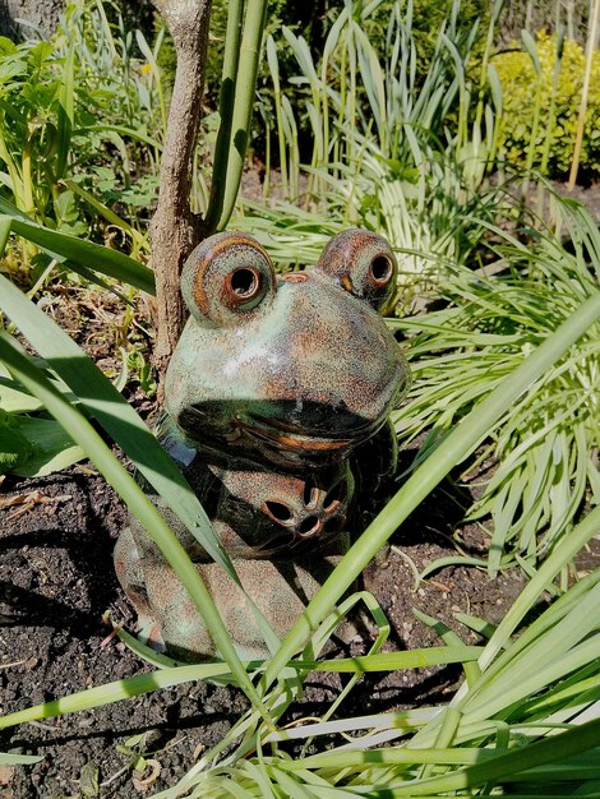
[request] What's the frog statue eye at (x=227, y=280)'s width (meters)? Number only.
[reply] 0.056
[request] So how far is the frog statue eye at (x=227, y=280) from the ceramic frog statue at (x=272, y=429) (meters)? Number only.
[reply] 0.092
[request] The frog statue eye at (x=227, y=280) is how far from the camera (meters)? Number only.
[reply] 0.705
[request] Along its longest axis, how long is the ceramic frog statue at (x=272, y=429) (meters)? Number only.
[reply] 0.263
